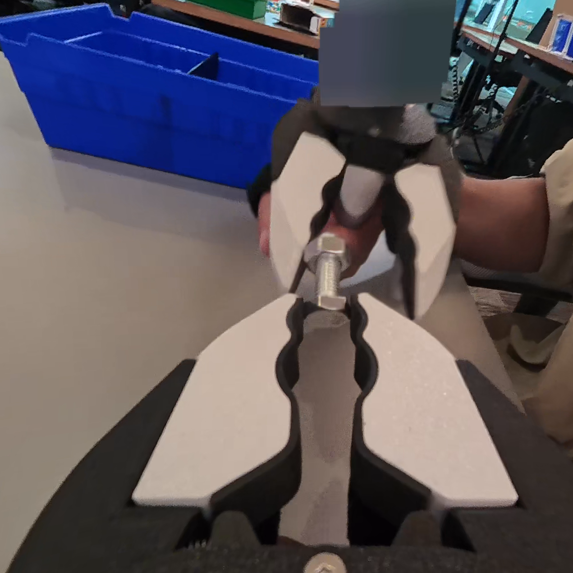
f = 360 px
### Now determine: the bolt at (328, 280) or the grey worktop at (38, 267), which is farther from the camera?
The grey worktop is further.

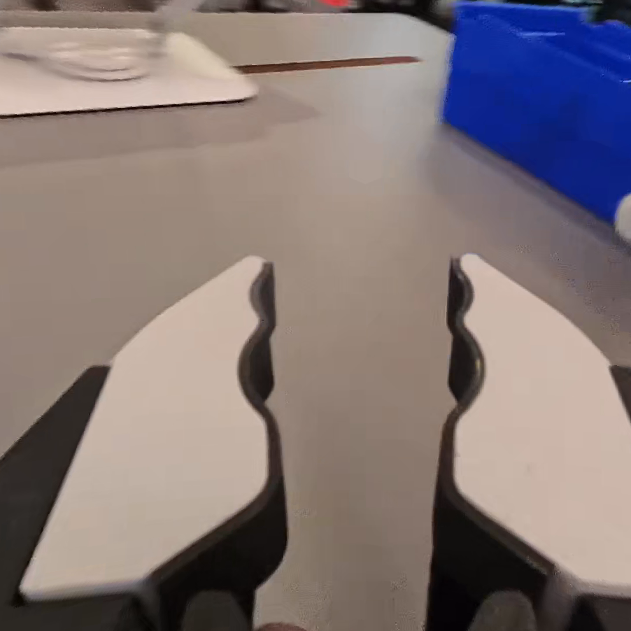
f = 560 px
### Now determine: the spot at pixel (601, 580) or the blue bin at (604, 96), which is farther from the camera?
The blue bin at (604, 96) is further.

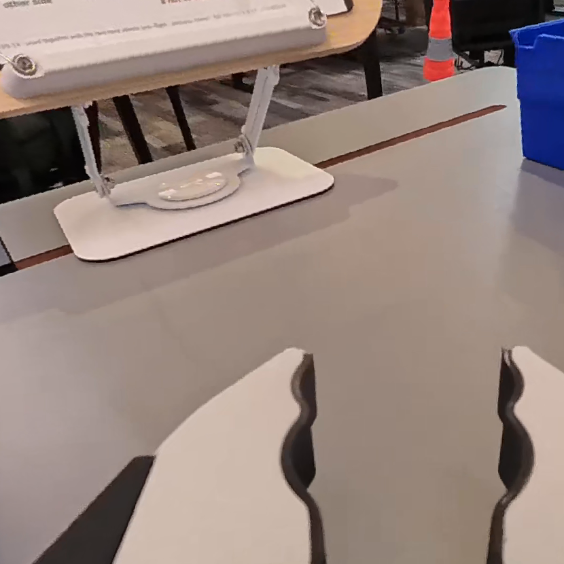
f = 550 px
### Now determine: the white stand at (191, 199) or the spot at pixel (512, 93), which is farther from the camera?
The spot at pixel (512, 93) is further.

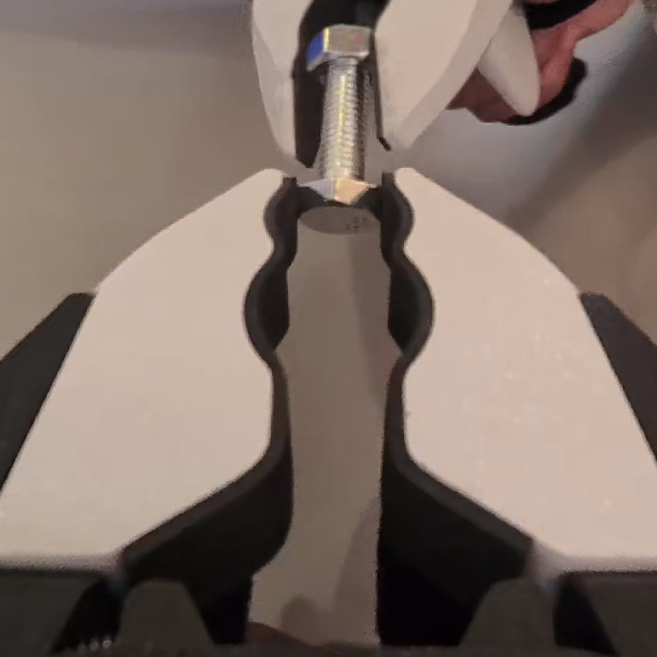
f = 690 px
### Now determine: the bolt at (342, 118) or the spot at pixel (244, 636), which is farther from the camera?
The spot at pixel (244, 636) is further.

